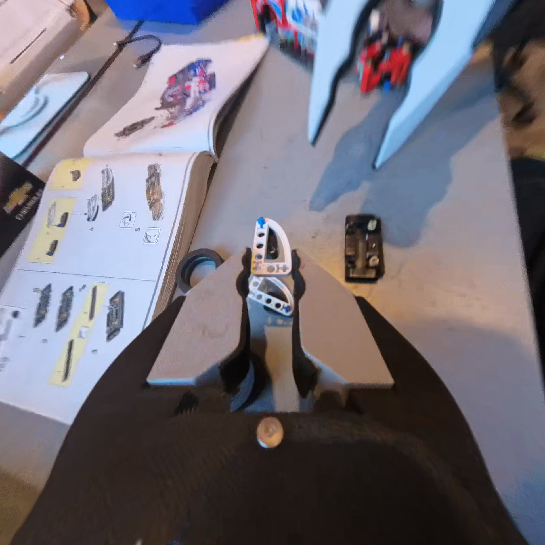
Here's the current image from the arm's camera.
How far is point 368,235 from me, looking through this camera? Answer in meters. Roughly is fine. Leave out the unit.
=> 0.18
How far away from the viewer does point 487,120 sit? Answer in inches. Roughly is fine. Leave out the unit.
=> 8
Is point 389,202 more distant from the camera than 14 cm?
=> Yep
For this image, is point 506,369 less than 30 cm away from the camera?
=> Yep
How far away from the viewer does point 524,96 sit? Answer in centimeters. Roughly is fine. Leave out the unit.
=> 91
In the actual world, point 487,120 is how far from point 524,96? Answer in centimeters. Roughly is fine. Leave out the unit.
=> 121
